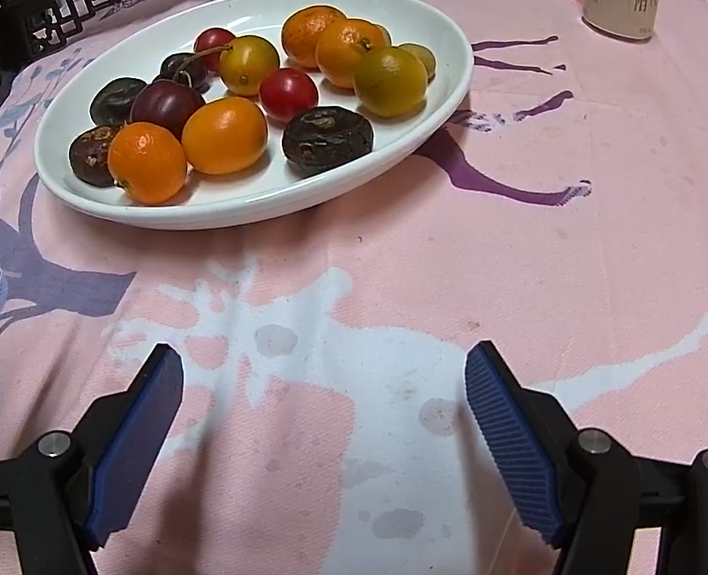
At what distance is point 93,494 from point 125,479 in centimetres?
1.2

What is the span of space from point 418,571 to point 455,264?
0.372 ft

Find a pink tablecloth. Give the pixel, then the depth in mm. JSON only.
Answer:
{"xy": [671, 264], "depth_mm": 163}

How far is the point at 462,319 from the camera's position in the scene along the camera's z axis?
164 millimetres

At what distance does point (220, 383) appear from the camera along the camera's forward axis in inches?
6.21

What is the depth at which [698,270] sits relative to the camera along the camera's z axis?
159mm

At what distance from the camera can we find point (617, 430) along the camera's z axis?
131mm

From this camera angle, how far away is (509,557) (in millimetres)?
113

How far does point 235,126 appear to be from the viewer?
190mm

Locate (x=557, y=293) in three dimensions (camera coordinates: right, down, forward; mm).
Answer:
(78, 4, 165)

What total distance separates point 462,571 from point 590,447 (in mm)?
66

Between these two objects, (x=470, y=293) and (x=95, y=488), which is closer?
(x=95, y=488)

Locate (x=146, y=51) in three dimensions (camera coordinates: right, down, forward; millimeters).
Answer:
(-155, -173, 288)

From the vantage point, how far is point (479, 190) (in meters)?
0.201

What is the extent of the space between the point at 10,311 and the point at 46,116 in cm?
12.4

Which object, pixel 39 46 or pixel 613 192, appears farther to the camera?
pixel 39 46

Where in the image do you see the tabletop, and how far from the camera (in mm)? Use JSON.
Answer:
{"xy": [634, 264], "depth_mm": 167}

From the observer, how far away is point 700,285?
0.509 ft

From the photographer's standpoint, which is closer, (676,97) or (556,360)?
(556,360)
